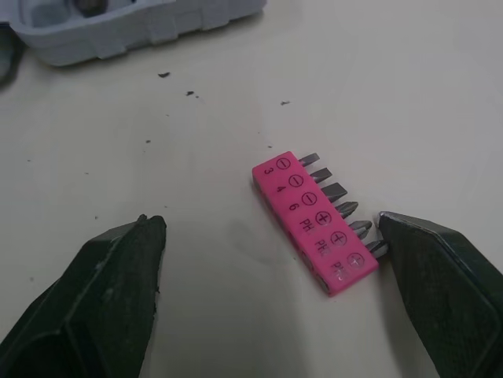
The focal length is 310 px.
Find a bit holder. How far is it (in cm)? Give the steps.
Position in the image: (314, 225)
Opposite edges: (270, 160), (355, 281)
Apparent size = √((355 - 270)² + (281 - 160)²) = 148 px
Real size ≈ 4.6 cm
Distance from the camera = focal length · real size / apparent size = 310 · 4.6 / 148 = 9.6 cm
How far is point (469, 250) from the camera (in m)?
0.07
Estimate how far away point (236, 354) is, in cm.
8.5
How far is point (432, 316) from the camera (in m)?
0.07
